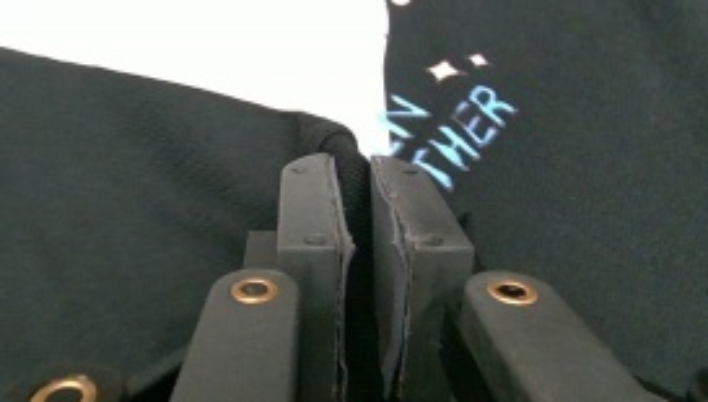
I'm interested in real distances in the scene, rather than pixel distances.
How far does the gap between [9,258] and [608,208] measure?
12.0cm

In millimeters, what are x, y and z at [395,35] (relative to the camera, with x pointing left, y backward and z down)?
(-11, -155, -46)

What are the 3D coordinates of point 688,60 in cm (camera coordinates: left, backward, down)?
(-8.6, -15.2, -3.6)

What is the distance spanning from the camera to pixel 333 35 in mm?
156

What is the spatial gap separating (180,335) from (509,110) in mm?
91

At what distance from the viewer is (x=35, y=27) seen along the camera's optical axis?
15.2cm

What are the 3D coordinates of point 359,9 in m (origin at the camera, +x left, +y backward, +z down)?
(-0.001, -0.161, -0.056)

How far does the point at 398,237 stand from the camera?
8.5 cm

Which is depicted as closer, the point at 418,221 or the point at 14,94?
the point at 418,221

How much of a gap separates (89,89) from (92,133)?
0.052 ft

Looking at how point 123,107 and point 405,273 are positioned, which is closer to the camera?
point 405,273

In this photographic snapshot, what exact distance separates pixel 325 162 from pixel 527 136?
0.050 meters

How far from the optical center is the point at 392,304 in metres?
0.088

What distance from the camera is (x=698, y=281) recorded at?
4.30 inches

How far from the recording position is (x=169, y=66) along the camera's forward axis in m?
0.148

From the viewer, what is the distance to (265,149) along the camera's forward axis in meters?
0.126

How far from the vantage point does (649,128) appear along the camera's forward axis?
13.6cm

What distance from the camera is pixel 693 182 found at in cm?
12.6

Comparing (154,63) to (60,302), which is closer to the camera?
(60,302)

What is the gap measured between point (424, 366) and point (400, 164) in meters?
0.039

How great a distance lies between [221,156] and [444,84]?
59mm
